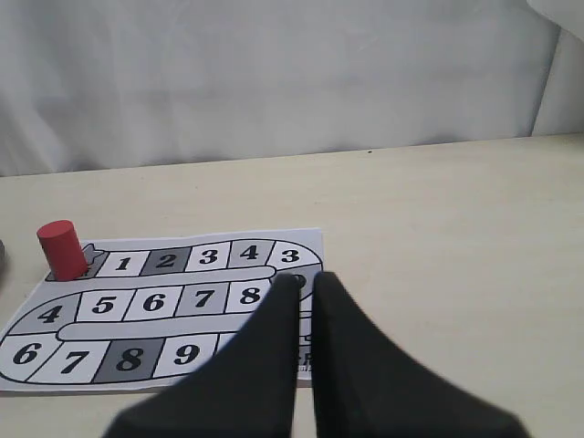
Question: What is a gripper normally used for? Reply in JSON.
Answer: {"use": "grasping and holding objects"}

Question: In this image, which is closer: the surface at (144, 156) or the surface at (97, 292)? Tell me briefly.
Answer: The surface at (97, 292) is the nearer one.

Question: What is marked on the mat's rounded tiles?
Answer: Black numbers

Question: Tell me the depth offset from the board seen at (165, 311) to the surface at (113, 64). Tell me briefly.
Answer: Around 9.1 in deeper.

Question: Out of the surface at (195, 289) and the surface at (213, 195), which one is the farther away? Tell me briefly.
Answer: The surface at (213, 195) is deeper.

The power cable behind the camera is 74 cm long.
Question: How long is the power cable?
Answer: The power cable is 74 cm long.

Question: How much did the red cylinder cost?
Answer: I can't tell the red cylinder's price from the photo.

